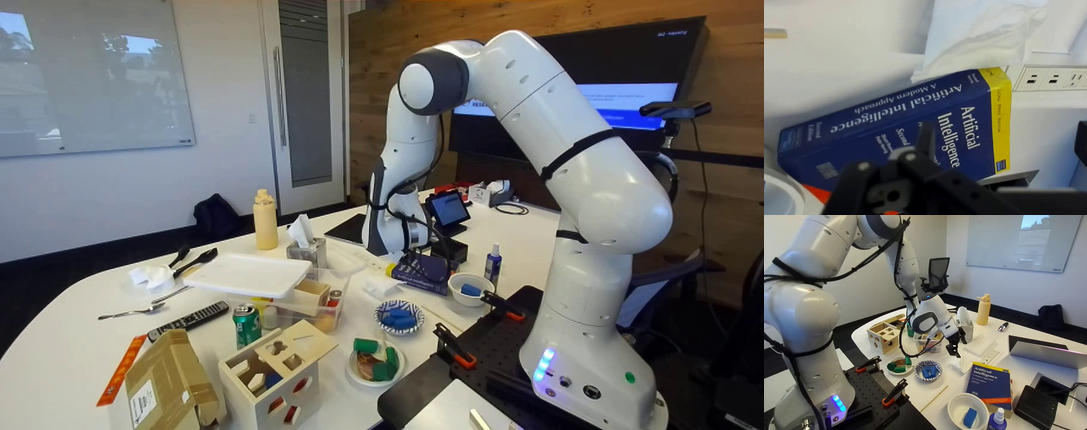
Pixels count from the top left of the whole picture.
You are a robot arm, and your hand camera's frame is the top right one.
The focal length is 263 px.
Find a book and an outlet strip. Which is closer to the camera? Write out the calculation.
Book: at (899, 118), depth ≈ 26.1 cm
Outlet strip: at (1062, 78), depth ≈ 37.0 cm
Compare the depths: 26.1 < 37.0
Closer to the camera: book
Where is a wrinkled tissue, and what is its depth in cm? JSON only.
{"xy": [982, 22], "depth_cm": 26.8}
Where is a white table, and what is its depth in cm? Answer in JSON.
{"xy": [849, 25], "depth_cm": 22.6}
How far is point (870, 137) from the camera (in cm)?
26.2
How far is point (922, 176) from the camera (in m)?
0.099
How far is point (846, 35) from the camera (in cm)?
23.0
